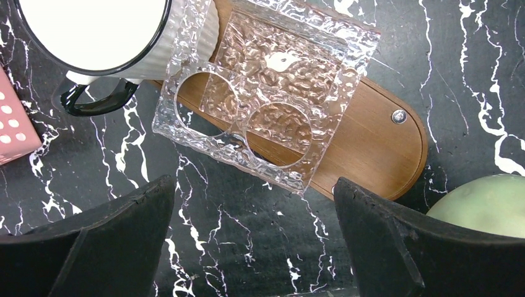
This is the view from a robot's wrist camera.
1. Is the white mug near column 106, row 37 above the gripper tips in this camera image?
Yes.
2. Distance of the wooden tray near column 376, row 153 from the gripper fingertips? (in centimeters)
12.6 cm from the fingertips.
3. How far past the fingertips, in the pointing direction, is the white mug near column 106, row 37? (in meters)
Around 0.051 m forward.
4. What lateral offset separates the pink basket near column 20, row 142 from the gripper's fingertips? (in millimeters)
Just about 239 mm to the left.
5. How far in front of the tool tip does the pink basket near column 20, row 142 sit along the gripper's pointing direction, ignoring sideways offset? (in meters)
About 0.097 m, forward only.
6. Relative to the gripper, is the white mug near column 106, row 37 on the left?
Yes
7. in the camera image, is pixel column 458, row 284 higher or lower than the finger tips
In the camera image, pixel column 458, row 284 appears lower than the finger tips.
